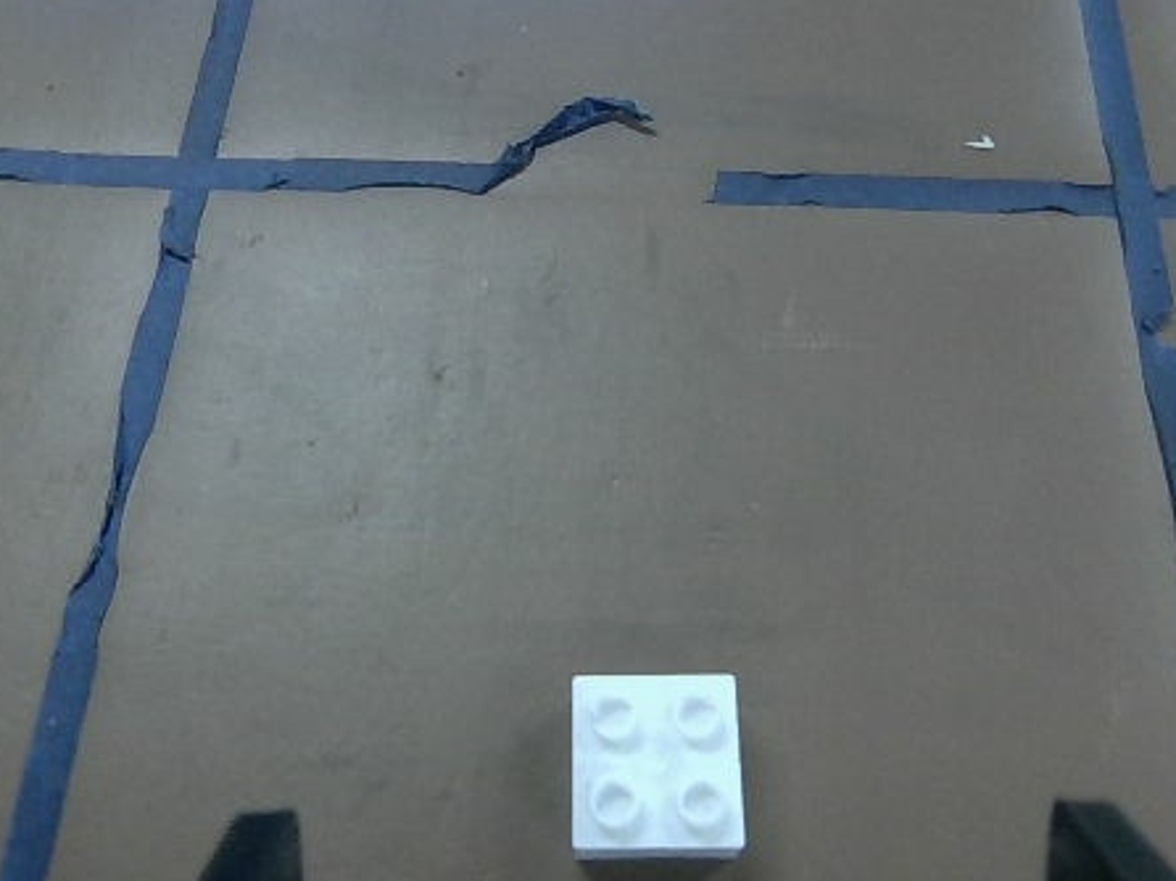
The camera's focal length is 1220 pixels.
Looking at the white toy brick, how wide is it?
3.1cm.
